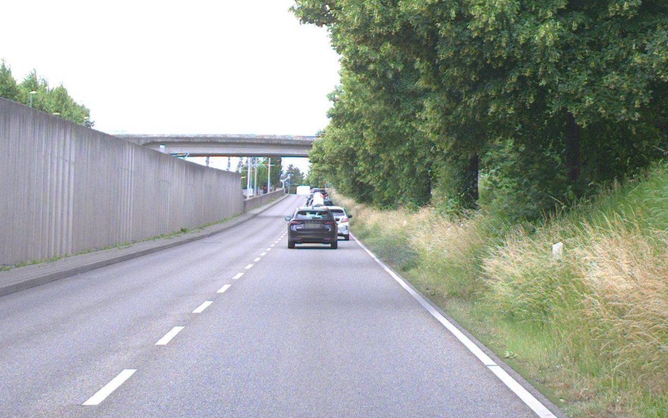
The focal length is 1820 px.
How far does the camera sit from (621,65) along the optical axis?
87.8 feet

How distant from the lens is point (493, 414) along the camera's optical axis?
13.5 m

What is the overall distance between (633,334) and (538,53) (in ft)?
37.5

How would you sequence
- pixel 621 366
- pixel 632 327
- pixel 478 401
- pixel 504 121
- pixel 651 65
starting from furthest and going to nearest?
pixel 504 121, pixel 651 65, pixel 621 366, pixel 632 327, pixel 478 401

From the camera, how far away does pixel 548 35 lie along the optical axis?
26561mm

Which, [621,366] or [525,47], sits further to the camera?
[525,47]

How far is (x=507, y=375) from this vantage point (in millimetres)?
16394

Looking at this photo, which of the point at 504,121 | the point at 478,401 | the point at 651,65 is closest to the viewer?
the point at 478,401

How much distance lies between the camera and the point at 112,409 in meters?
13.4

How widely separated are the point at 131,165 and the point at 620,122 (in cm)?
2682

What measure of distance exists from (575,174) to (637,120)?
1968 millimetres

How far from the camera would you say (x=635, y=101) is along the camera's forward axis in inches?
1050

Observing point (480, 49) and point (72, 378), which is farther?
point (480, 49)

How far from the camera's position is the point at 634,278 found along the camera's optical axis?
16445mm

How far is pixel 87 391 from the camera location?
48.5 ft

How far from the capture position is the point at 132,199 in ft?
182

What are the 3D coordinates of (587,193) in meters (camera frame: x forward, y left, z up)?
(27.75, -3.87, 0.24)

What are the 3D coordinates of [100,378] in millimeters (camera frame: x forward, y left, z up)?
(15871, 2037, -1468)

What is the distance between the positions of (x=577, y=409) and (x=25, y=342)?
8159mm

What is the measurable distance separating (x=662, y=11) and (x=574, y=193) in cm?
338

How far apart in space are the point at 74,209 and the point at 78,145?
1637 mm

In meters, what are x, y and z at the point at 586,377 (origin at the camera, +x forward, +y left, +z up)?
(15.71, -2.18, -1.44)
